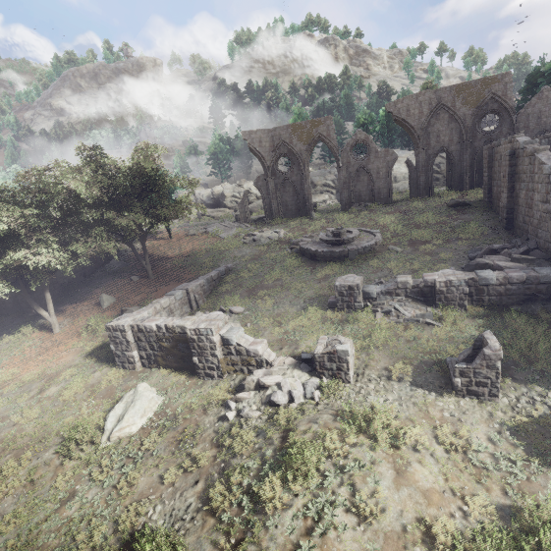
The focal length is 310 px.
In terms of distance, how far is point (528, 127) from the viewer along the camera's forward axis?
27.5 m

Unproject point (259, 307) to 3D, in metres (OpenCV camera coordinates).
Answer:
(-0.89, 1.90, 18.40)

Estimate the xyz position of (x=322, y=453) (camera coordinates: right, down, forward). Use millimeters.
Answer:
(1296, 4840, 8513)

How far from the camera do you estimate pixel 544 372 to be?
34.2 feet

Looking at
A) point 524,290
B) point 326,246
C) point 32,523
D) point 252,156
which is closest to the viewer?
point 32,523

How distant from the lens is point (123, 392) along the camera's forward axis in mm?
14060

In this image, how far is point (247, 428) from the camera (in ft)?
33.3

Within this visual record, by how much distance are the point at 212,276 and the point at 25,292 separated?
1087 centimetres

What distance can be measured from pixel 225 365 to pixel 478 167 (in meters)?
30.9

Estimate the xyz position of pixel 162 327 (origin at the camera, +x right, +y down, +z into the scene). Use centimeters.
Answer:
(-502, 233, 1418)

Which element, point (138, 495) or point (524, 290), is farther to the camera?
point (524, 290)

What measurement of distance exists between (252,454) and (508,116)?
34.7 meters

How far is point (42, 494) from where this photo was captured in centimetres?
1017

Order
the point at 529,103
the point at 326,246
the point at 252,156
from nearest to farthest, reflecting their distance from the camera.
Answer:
1. the point at 326,246
2. the point at 529,103
3. the point at 252,156

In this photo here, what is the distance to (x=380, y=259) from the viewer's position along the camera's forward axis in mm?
20502

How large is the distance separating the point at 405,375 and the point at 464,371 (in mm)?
2068

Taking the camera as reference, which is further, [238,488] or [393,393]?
[393,393]

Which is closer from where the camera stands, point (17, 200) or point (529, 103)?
point (17, 200)

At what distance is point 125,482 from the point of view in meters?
9.89

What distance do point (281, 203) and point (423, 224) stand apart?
16.3 m

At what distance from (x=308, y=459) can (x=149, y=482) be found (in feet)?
17.2

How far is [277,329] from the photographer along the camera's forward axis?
15.8 meters

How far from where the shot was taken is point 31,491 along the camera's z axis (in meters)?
10.4
